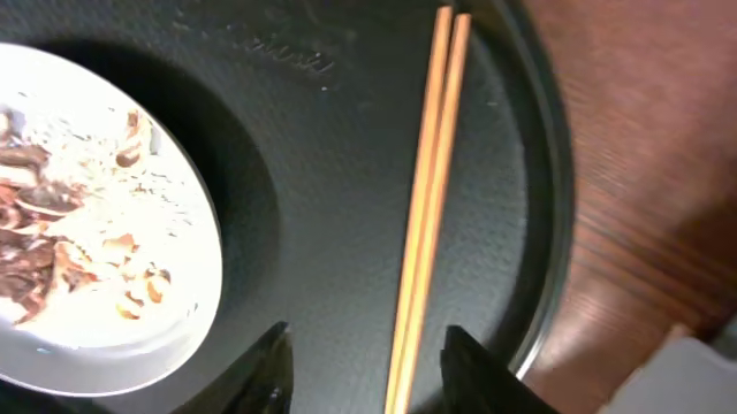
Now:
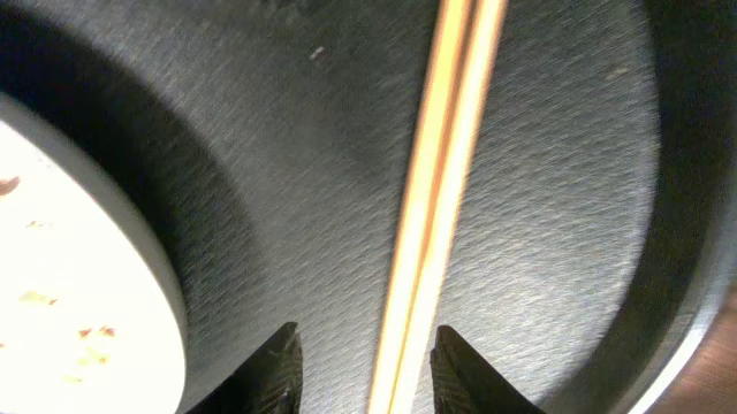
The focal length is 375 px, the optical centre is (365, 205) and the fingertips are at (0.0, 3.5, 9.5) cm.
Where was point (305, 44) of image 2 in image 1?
[317, 84]
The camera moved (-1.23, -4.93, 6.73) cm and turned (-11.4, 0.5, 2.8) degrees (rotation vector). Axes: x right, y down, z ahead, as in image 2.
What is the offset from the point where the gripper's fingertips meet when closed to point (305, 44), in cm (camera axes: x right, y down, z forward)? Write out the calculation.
Same point in image 1: (317, 84)
Lens distortion: small
Corrected for the turn = (317, 84) rotated by (11.4, -0.5, -2.8) degrees = (301, -3)
Disparity in y = -3 - 44 = -47 px
Pixels from centre = -3 - 205 = -208 px
Depth = (focal length * move down - pixels from centre * move ahead) / disparity = (375 * (-4.93) - (-208) * 6.73) / (-47) = (-1848.75 - (-1399.84)) / (-47) = -448.91 / (-47) = 9.6 cm
Right of the camera = (x - centre x) * depth / focal length = (305 - 365) * 9.6 / 375 = -1.5 cm
Down from the camera = (y - centre y) * depth / focal length = (44 - 205) * 9.6 / 375 = -4.1 cm
From the fingertips = (right, down, depth) - fingertips = (-1.5, -4.1, 9.6) - (0.0, 3.5, 9.5) = (-1.5, -7.6, 0.1) cm
Between the fingers? no
